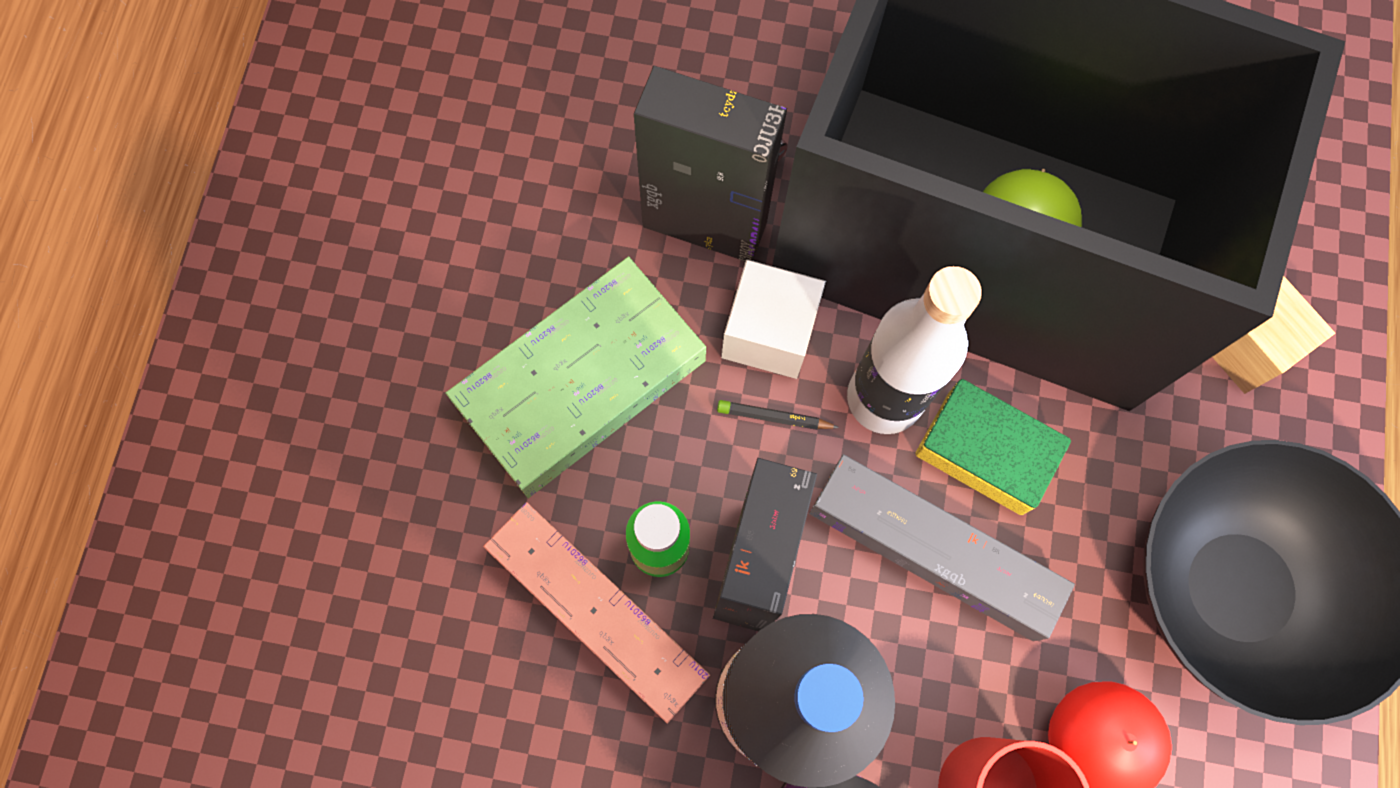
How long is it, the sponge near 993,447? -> 0.095 meters
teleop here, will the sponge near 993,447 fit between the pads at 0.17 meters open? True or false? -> True
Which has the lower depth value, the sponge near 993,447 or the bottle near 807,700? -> The bottle
